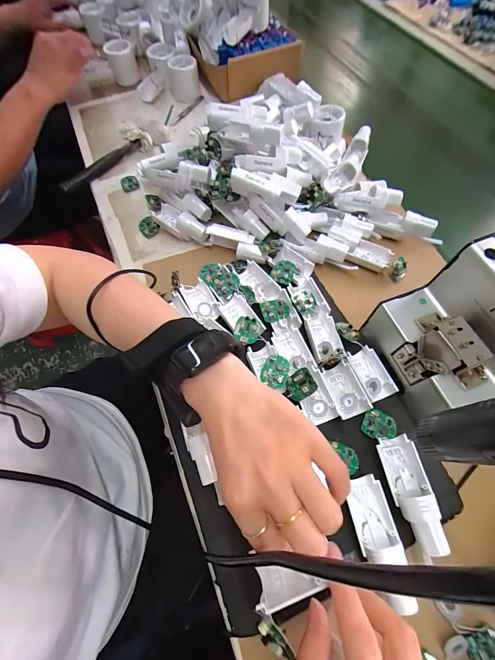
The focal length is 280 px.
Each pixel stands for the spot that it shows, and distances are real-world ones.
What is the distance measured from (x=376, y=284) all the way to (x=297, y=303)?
13.9 centimetres

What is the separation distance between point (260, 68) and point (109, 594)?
0.879 m

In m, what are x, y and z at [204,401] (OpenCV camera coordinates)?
(-0.031, 0.051, 0.202)

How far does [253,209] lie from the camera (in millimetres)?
387

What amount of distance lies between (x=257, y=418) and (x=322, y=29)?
4.071 feet

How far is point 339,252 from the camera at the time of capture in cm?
38.3

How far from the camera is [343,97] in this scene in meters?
0.624

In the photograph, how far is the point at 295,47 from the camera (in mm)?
577

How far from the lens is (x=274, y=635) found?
18.4 cm

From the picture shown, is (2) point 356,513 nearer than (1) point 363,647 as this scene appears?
No

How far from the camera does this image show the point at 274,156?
0.386m

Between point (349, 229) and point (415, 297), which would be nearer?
point (415, 297)

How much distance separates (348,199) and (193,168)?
22.5cm

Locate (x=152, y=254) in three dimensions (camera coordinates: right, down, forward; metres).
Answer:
(-0.144, -0.114, 0.429)

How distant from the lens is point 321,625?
0.566ft

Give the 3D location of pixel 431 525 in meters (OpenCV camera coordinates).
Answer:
(0.152, 0.162, 0.233)

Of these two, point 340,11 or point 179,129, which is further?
point 340,11

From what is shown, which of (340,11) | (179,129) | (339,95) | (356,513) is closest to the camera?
(356,513)

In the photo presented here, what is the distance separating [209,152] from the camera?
0.415 metres

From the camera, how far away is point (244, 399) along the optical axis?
19.9cm

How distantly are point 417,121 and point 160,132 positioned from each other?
1303 millimetres

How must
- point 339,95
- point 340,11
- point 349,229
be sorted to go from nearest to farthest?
point 349,229 → point 339,95 → point 340,11

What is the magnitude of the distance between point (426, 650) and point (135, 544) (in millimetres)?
304
